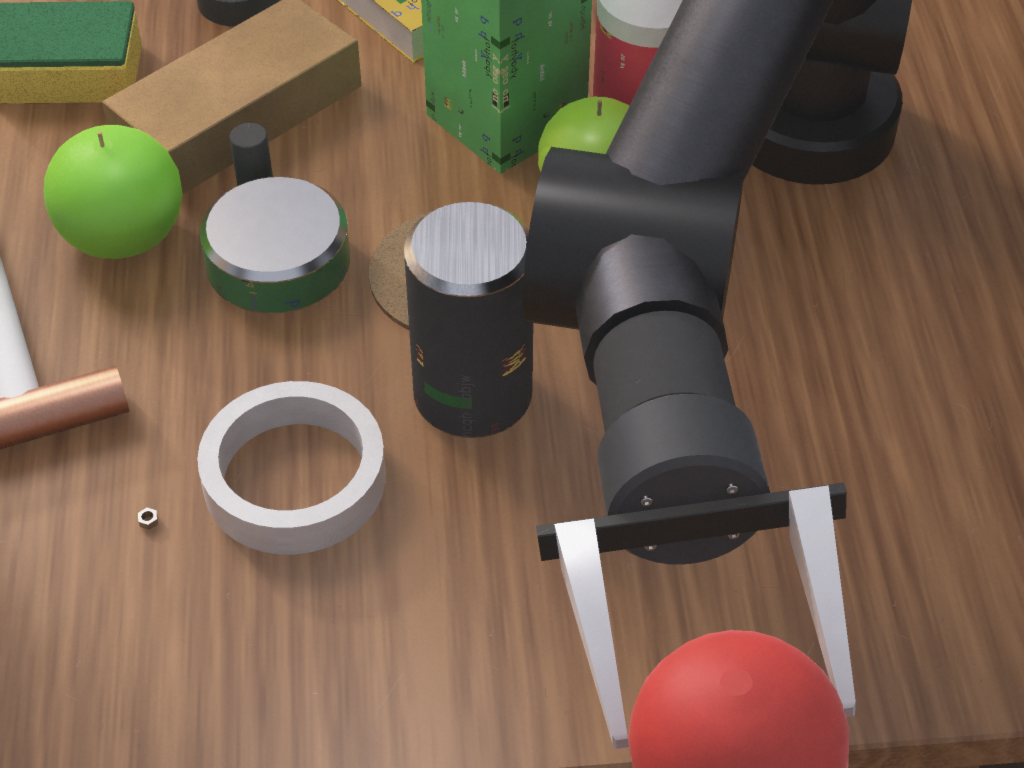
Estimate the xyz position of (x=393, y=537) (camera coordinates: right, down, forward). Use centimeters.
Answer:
(-6.2, 8.0, 94.6)

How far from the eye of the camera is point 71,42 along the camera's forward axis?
114.6 centimetres

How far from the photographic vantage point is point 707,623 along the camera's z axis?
0.912m

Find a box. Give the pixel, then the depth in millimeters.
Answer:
(240, 87), 1115 millimeters

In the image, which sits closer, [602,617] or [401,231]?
[602,617]

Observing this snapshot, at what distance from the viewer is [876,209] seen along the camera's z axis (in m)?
1.102

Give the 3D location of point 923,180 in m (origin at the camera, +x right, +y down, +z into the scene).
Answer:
(0.254, -0.126, 1.118)

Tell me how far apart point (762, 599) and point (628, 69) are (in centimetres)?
34.5

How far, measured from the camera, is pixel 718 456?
703 mm

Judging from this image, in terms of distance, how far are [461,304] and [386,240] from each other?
0.191m

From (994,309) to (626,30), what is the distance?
269 millimetres

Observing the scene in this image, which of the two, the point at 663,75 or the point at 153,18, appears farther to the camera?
the point at 153,18

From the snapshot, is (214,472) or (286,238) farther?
(286,238)

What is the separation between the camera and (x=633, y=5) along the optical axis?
1056 millimetres

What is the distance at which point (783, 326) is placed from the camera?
3.415 feet

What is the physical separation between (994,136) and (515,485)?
0.409 meters

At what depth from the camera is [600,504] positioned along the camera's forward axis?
0.960 meters

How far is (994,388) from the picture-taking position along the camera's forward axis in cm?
101.1
